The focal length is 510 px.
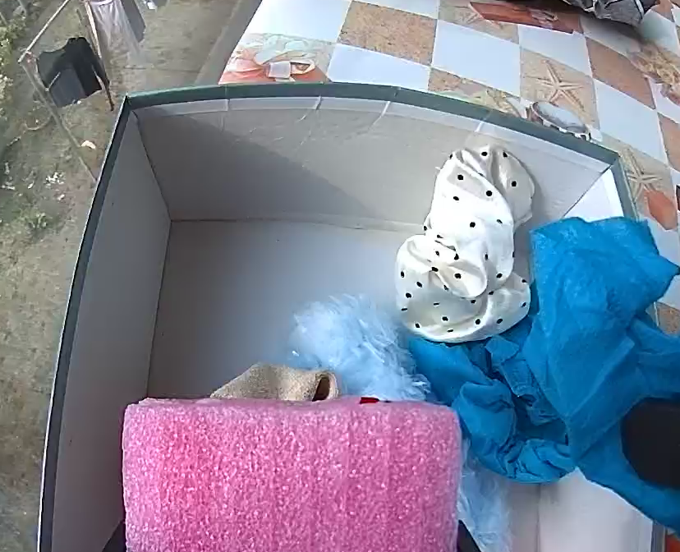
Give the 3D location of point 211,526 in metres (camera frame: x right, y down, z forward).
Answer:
(-0.024, 0.047, 0.085)

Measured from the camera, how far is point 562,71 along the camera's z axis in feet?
1.16

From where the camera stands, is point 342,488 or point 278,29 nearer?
point 342,488

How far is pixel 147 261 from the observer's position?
0.22 meters

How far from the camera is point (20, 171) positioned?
44.83 inches

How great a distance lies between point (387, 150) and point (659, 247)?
21.5 centimetres

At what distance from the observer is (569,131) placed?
0.33 m

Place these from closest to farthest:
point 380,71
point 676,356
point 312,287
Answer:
point 676,356 < point 312,287 < point 380,71

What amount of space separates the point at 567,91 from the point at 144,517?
0.39 metres

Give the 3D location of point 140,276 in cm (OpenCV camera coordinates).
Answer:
(-8.6, -0.2, 20.8)

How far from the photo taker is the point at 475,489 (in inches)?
7.16

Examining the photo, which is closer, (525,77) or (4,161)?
(525,77)

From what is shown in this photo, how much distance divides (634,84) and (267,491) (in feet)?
1.47

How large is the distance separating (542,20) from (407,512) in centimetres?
43.8

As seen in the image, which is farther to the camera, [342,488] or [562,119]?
[562,119]

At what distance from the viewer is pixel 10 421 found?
2.840 feet

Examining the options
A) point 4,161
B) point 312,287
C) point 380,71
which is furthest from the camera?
point 4,161

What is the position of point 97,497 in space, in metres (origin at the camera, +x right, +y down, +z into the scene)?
(-0.086, 0.075, 0.151)

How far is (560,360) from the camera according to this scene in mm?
95

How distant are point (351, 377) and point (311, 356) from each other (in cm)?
1.8

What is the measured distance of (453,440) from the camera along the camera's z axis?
95 mm

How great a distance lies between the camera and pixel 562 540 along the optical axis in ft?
0.63

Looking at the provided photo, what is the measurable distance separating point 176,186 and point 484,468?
0.621ft
